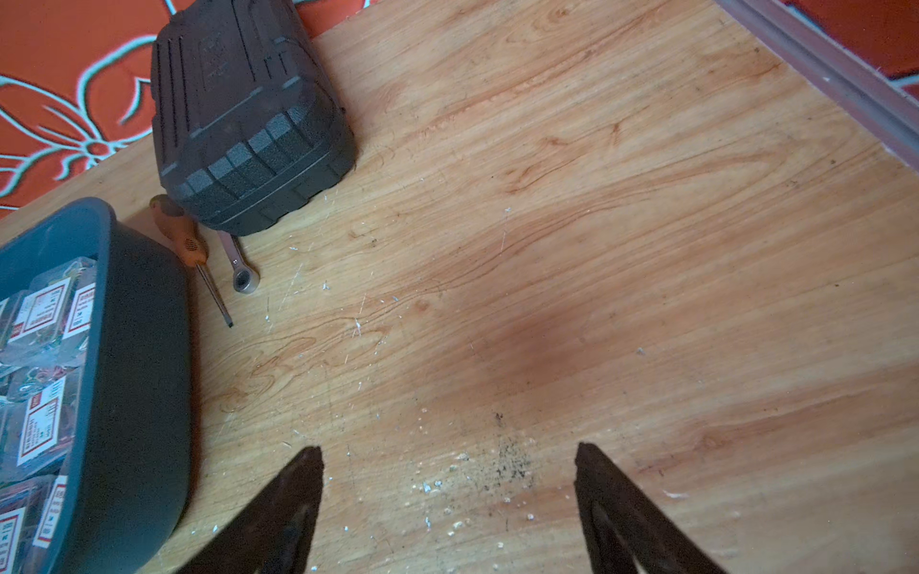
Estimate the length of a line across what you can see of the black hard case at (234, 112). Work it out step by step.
Physical size ≈ 13.7 cm
Edges: (155, 150), (322, 71)
Apparent size = √((322 - 155)² + (150 - 71)²) = 185 px
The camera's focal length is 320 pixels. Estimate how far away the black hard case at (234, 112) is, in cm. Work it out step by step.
Depth = focal length × physical size / apparent size = 320 × 13.7 / 185 = 23.7 cm
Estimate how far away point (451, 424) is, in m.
0.18
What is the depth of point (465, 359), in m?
0.19
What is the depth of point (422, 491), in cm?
17.3
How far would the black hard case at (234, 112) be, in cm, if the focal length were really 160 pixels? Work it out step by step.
Depth = focal length × physical size / apparent size = 160 × 13.7 / 185 = 11.8 cm
